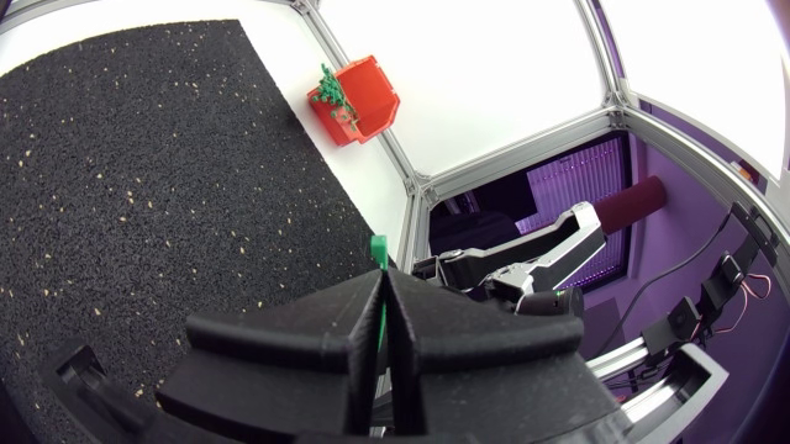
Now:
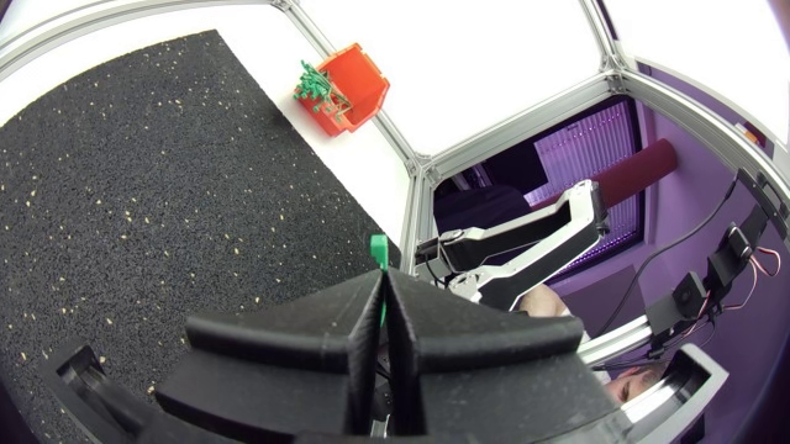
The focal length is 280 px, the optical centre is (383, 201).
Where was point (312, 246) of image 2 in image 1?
[317, 253]
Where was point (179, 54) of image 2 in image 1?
[200, 38]
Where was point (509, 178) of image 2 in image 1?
[499, 205]
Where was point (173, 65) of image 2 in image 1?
[193, 48]
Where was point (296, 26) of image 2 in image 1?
[312, 31]
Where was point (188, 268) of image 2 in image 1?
[190, 262]
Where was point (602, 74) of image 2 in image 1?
[605, 110]
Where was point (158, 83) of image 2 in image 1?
[177, 62]
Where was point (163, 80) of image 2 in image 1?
[182, 61]
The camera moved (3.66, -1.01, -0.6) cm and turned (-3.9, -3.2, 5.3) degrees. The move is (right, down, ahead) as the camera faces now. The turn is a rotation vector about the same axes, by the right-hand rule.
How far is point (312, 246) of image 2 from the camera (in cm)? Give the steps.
In image 1: (317, 253)
Lens distortion: small
With the camera's turn undone = (317, 253) rotated by (3.9, 3.2, -5.3) degrees = (338, 238)
Disparity in x = 338 - 312 = 26 px
Pixels from centre = 338 - 383 = -45 px
Depth = (focal length * move right - pixels from centre * move ahead) / disparity = (280 * 3.66 - (-45) * (-0.6)) / 26 = (1024.8 - 27) / 26 = 997.8 / 26 = 38.4 cm
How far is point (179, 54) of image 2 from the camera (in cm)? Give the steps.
In image 1: (200, 38)
Lens distortion: too large to triangulate
Estimated depth ~ 28.7 cm
